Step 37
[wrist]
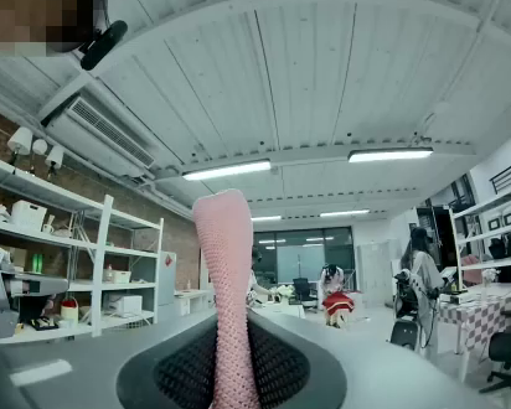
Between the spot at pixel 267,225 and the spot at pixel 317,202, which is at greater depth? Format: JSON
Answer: {"value": "spot at pixel 267,225"}
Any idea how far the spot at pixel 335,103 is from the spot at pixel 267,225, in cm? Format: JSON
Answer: {"value_cm": 415}
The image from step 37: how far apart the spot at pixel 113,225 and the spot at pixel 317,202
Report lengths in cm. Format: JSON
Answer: {"value_cm": 407}
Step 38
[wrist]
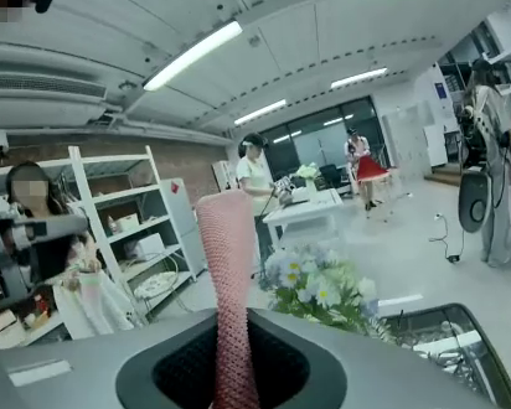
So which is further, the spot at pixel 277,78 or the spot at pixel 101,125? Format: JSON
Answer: {"value": "spot at pixel 277,78"}
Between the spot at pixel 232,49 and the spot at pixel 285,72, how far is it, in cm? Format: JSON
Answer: {"value_cm": 138}
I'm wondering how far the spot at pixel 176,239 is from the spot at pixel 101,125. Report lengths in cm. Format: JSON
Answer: {"value_cm": 199}
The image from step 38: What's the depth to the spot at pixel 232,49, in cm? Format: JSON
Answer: {"value_cm": 208}
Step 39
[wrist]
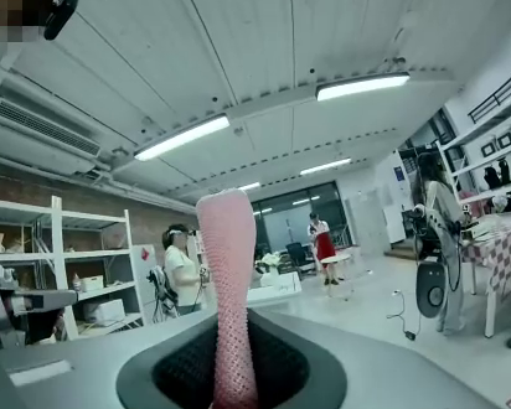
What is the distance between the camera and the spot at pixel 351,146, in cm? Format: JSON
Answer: {"value_cm": 387}
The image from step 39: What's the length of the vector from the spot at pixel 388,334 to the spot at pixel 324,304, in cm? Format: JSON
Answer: {"value_cm": 134}
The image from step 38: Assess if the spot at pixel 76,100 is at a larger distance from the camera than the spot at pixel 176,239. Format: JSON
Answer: {"value": false}
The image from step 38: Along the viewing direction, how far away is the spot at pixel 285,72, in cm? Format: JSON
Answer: {"value_cm": 310}
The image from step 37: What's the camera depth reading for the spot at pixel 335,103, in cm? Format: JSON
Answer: {"value_cm": 184}
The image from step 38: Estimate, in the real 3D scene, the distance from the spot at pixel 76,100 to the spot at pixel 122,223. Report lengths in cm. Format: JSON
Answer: {"value_cm": 152}
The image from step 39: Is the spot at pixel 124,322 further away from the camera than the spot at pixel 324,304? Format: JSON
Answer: {"value": false}
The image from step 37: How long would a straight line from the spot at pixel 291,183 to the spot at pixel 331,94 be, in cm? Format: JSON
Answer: {"value_cm": 211}
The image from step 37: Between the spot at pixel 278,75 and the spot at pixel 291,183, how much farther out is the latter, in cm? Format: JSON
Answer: {"value_cm": 218}
